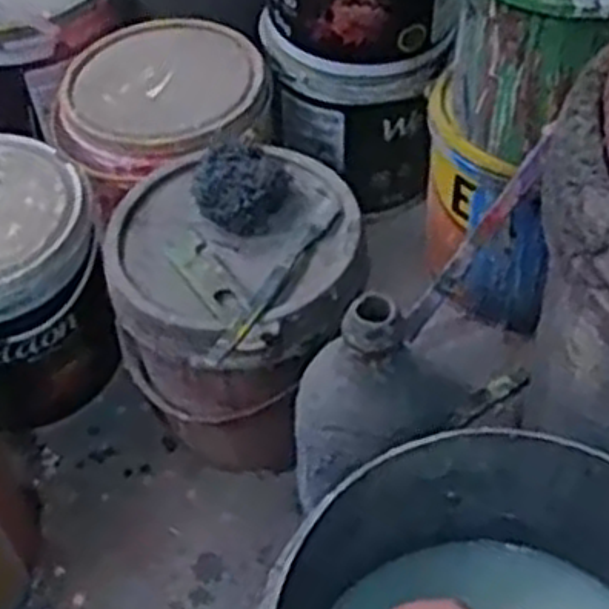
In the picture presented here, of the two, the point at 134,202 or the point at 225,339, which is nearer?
the point at 225,339

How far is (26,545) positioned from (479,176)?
18.46 inches

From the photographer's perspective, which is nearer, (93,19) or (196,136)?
(196,136)

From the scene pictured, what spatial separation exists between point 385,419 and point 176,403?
0.820 feet

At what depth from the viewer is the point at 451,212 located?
2.921 feet

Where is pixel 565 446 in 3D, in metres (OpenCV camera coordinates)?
(0.149, 0.081, 0.594)

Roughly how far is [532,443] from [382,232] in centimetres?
47.6

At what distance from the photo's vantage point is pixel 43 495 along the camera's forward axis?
2.916 ft

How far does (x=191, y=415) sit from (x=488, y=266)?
29.1 cm

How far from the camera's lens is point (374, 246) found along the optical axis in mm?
1045

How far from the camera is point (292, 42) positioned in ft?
2.997

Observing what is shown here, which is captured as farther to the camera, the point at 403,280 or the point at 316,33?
the point at 403,280

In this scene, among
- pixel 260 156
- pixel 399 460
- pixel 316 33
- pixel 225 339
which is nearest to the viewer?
pixel 399 460

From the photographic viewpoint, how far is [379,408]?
0.609m

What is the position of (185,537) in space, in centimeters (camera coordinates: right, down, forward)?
(-9.6, 18.7, 85.4)

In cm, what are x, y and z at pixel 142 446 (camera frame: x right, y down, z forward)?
(-14.1, 12.3, 91.6)

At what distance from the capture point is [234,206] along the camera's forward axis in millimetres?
744

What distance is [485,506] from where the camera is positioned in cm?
65.6

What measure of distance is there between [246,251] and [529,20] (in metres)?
0.264

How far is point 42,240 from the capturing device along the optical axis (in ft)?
2.631

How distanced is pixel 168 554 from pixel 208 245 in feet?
0.837

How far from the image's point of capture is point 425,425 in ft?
2.036

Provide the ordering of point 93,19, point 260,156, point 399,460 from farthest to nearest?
point 93,19, point 260,156, point 399,460
